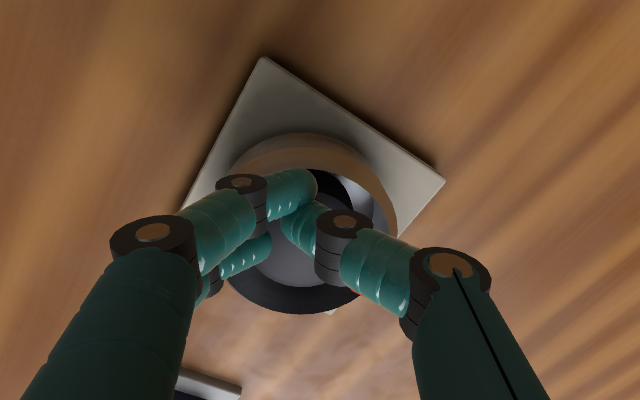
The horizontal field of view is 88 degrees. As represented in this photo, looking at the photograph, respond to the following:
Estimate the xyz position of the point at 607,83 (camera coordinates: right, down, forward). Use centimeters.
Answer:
(14.6, -5.9, 16.8)

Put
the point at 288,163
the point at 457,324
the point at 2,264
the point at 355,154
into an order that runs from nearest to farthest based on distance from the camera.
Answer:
the point at 457,324
the point at 288,163
the point at 355,154
the point at 2,264

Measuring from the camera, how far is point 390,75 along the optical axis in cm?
16.0

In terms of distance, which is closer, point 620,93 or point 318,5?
point 318,5

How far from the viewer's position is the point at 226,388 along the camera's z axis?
0.807 ft

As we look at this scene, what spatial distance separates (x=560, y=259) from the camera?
0.218 m

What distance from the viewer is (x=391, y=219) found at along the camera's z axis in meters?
0.143

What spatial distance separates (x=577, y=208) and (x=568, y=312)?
0.090m

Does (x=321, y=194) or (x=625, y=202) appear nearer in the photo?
(x=321, y=194)

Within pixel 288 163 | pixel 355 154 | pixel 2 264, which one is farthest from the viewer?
pixel 2 264

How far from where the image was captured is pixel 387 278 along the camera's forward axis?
8.7 cm

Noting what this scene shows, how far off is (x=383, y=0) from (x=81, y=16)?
13.0 cm

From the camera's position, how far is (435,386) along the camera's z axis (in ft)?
0.198

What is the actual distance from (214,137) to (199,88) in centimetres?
2.4

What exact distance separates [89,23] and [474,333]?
18.3 cm

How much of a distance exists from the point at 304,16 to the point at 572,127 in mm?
152

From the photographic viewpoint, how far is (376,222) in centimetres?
17.1

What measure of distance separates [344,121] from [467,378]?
119mm

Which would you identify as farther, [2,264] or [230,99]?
[2,264]

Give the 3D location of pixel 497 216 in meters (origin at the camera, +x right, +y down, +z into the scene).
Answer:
(0.107, 0.010, 0.200)

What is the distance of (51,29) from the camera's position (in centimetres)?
14.3

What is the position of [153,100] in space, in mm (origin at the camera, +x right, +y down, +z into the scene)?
(-80, -48, 158)

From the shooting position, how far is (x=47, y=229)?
185mm
